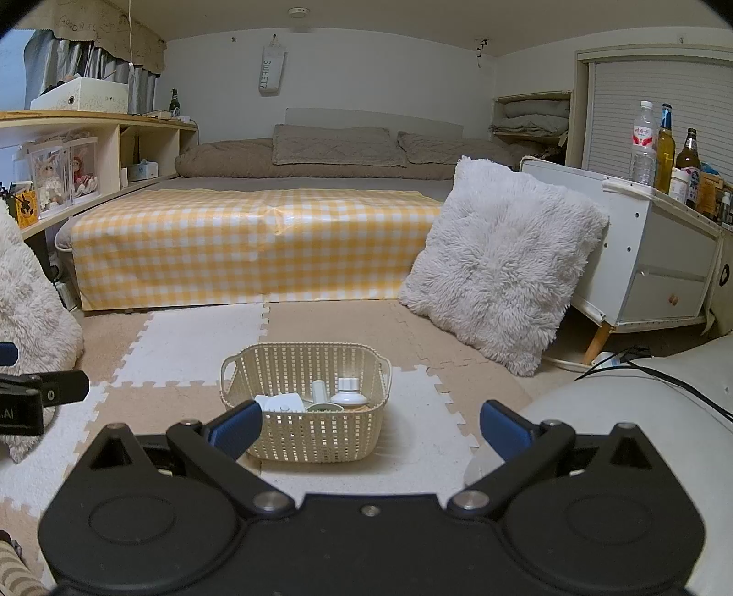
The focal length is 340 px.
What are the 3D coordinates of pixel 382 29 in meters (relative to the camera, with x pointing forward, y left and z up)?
(1.543, -0.050, 1.774)

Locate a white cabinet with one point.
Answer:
[674,271]

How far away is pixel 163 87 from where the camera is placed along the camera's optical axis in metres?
1.45

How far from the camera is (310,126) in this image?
183.4 centimetres

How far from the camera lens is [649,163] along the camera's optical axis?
522mm

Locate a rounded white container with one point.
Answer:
(284,406)

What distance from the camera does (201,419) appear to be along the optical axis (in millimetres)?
430

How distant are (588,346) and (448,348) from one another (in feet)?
1.11

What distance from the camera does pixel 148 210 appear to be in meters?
0.62

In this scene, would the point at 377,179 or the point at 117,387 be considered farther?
the point at 377,179

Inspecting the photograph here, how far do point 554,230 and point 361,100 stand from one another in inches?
71.46

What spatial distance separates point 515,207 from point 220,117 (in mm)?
1912

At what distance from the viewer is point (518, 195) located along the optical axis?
0.56m

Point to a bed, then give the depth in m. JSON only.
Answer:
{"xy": [257, 248], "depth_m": 0.684}

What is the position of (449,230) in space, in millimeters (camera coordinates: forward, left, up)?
(670, -153, 178)

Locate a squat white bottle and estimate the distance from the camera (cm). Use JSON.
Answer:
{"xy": [349, 393], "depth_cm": 45.1}

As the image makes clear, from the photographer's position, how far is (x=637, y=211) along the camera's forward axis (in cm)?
43.2

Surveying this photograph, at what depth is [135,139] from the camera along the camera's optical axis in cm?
127.9

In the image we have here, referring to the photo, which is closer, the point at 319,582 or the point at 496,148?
the point at 319,582

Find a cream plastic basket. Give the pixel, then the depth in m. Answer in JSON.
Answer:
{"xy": [306, 438], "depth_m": 0.354}

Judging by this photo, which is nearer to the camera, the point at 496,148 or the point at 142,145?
the point at 142,145

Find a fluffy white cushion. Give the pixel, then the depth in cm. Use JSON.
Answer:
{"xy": [504, 271], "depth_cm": 56.5}

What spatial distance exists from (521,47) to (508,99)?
0.40 metres
